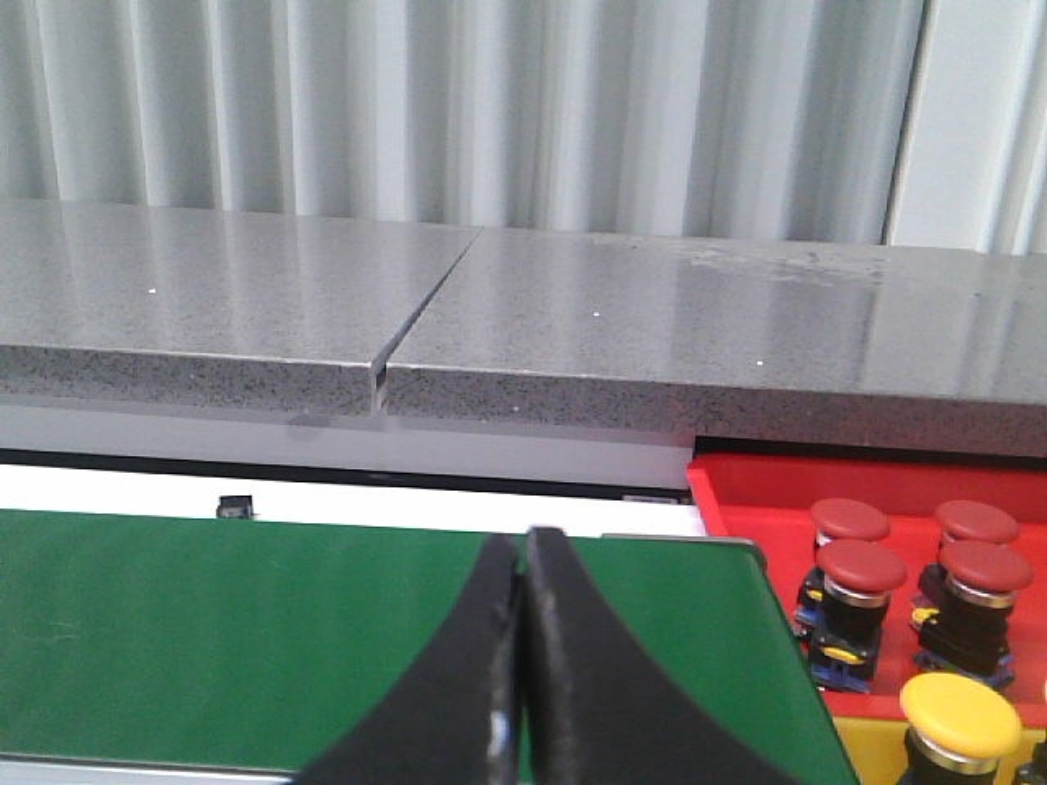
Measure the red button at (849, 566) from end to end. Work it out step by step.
Real span ≈ 3.5 cm
Opposite edges: (820, 566), (903, 566)
Span in pixels = 903 - 820 = 83 px
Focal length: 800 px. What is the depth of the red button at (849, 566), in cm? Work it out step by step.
Distance = focal length × real span / span in pixels = 800 × 3.5 / 83 = 33.7 cm
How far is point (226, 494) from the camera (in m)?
0.561
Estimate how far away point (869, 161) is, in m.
1.065
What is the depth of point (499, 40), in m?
1.050
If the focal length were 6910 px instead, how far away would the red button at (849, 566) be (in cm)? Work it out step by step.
Distance = focal length × real span / span in pixels = 6910 × 3.5 / 83 = 291.4 cm
